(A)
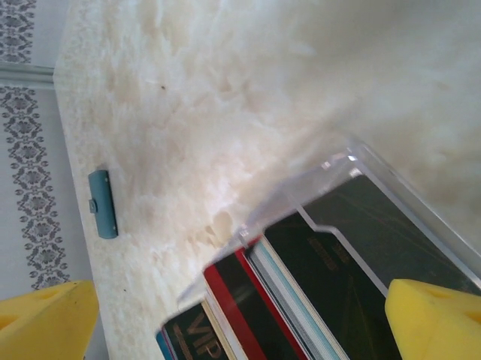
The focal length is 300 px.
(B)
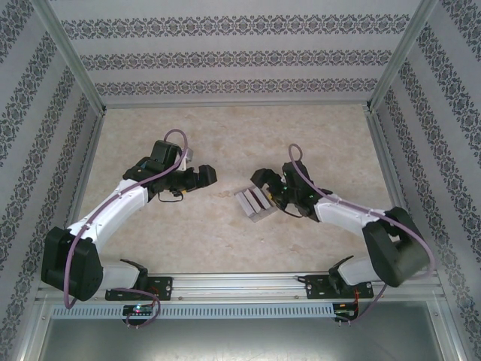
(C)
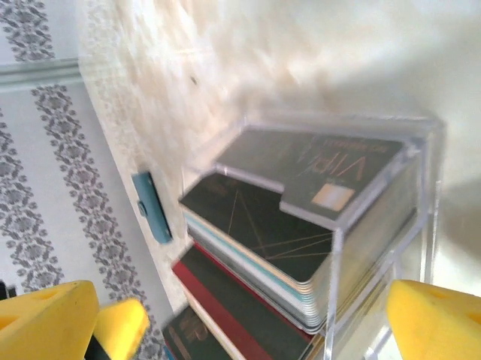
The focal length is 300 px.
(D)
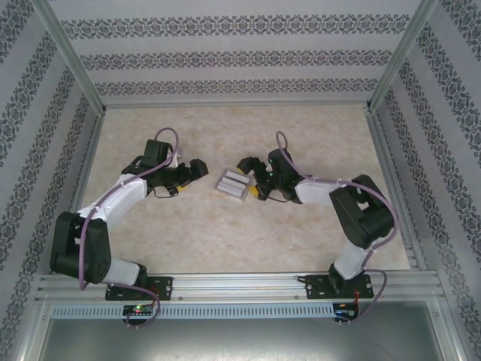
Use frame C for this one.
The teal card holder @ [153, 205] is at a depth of 40.3 centimeters.
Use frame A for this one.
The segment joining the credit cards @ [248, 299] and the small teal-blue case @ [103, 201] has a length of 38.1 centimeters.
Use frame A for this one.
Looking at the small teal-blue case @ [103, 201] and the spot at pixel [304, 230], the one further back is the small teal-blue case @ [103, 201].
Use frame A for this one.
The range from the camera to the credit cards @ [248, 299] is 11.9 centimeters.
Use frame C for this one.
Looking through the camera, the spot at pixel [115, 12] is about 30.9 centimeters away.
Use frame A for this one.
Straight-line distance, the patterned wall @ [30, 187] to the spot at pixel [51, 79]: 26.8 centimeters.
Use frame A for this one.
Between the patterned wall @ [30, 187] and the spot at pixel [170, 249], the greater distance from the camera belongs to the patterned wall @ [30, 187].
